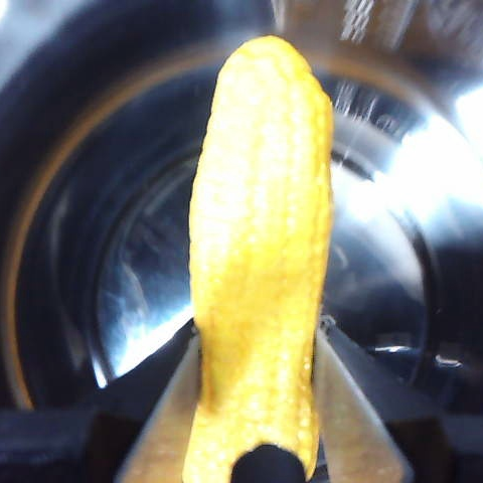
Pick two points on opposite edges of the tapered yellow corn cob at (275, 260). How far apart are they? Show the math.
Actual size ≈ 3.4 cm
Edge pixels: (189, 258), (326, 262)
Size in the image = √((326 − 189)² + (262 − 258)²) = 137 px
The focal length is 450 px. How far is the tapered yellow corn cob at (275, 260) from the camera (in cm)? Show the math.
Distance from the camera = focal length × actual size / size in the image = 450 × 3.4 / 137 = 11.2 cm
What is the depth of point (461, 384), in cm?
17.2
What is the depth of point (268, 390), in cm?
11.4
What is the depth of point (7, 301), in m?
0.159
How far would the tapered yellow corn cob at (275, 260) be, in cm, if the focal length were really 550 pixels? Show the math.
Distance from the camera = focal length × actual size / size in the image = 550 × 3.4 / 137 = 13.6 cm
